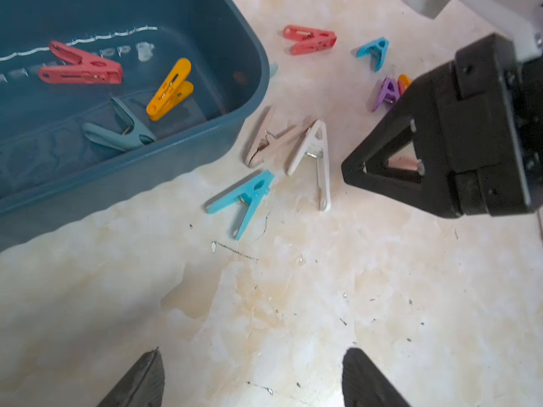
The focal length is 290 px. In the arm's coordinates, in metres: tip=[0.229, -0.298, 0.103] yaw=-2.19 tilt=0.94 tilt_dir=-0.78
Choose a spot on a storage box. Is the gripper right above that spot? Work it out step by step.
Storage box: pixel (56, 212)
Going straight down, the gripper lands at: (215, 364)
Offset right in the image ≈ -0.095 m
Offset up in the image ≈ 0.071 m
Image right, in the arm's axes = (cos(yaw), sin(yaw)) = (cos(-2.19), sin(-2.19)) = (-0.580, -0.814)
Image up, in the arm's axes = (-sin(yaw), cos(yaw)) = (0.814, -0.580)
Move = offset right × image right + offset up × image up = -0.095 × (-0.580, -0.814) + 0.071 × (0.814, -0.580) = (0.113, 0.036) m
New position = tip + move = (0.229, -0.298) + (0.113, 0.036) = (0.342, -0.262) m
Distance to move = √(0.113² + 0.036²) = 0.119 m
Lined up (within 0.02 m)? 0.119 ≥ 0.02, so no
